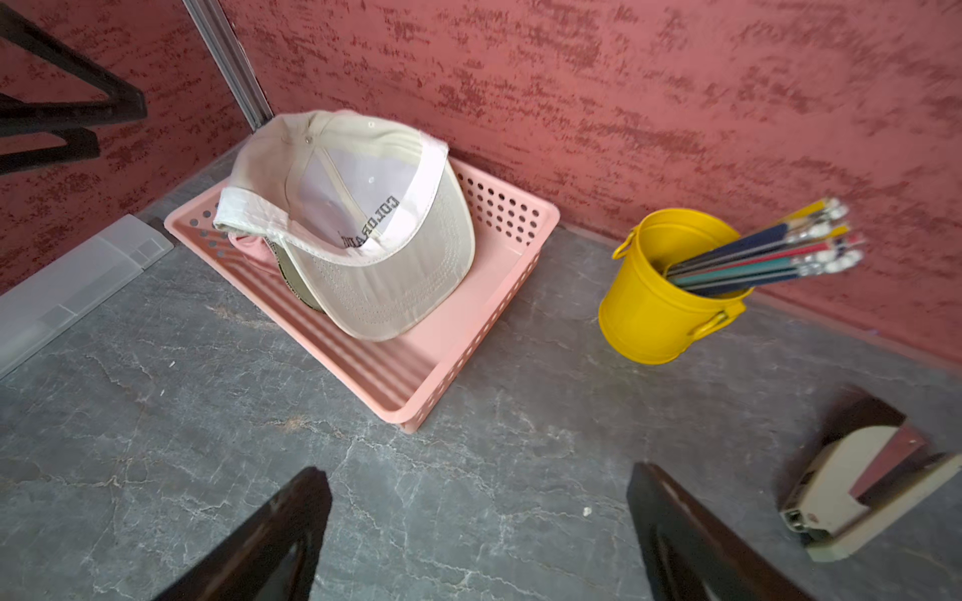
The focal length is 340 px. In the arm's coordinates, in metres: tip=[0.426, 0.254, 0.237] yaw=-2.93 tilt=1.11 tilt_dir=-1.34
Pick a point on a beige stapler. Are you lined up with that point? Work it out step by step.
Beige stapler: at (860, 487)
Where the gripper would land if lowered vertically: (485, 538)
Gap right in the image ≈ 0.295 m
Gap up in the image ≈ 0.033 m
Image right, in the arm's axes = (cos(yaw), sin(yaw)) = (cos(-2.93), sin(-2.93)) = (-0.978, -0.210)
Image up, in the arm's axes = (-sin(yaw), cos(yaw)) = (0.210, -0.978)
Move = gap right × image right + gap up × image up = 0.295 × (-0.978, -0.210) + 0.033 × (0.210, -0.978) = (-0.282, -0.094) m
New position = tip + move = (0.426, 0.254) + (-0.282, -0.094) = (0.144, 0.160) m
Distance to move = √((-0.282)² + (-0.094)²) = 0.297 m
Lined up (within 0.02 m)? 0.297 ≥ 0.02, so no
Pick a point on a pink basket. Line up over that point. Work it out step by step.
Pink basket: at (402, 372)
Where the gripper would land if lowered vertically: (485, 538)
Gap right in the image ≈ -0.081 m
Gap up in the image ≈ 0.127 m
Image right, in the arm's axes = (cos(yaw), sin(yaw)) = (cos(-2.93), sin(-2.93)) = (-0.978, -0.210)
Image up, in the arm's axes = (-sin(yaw), cos(yaw)) = (0.210, -0.978)
Move = gap right × image right + gap up × image up = -0.081 × (-0.978, -0.210) + 0.127 × (0.210, -0.978) = (0.106, -0.107) m
New position = tip + move = (0.426, 0.254) + (0.106, -0.107) = (0.532, 0.147) m
Distance to move = √(0.106² + (-0.107)²) = 0.151 m
Lined up already (within 0.02 m)? 0.151 ≥ 0.02, so no
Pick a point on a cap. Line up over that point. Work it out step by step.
Cap: at (342, 184)
Where the gripper would land if lowered vertically: (485, 538)
Gap right in the image ≈ -0.163 m
Gap up in the image ≈ 0.313 m
Image right, in the arm's axes = (cos(yaw), sin(yaw)) = (cos(-2.93), sin(-2.93)) = (-0.978, -0.210)
Image up, in the arm's axes = (-sin(yaw), cos(yaw)) = (0.210, -0.978)
Move = gap right × image right + gap up × image up = -0.163 × (-0.978, -0.210) + 0.313 × (0.210, -0.978) = (0.225, -0.272) m
New position = tip + move = (0.426, 0.254) + (0.225, -0.272) = (0.651, -0.018) m
Distance to move = √(0.225² + (-0.272)²) = 0.353 m
Lined up already (within 0.02 m)? 0.353 ≥ 0.02, so no
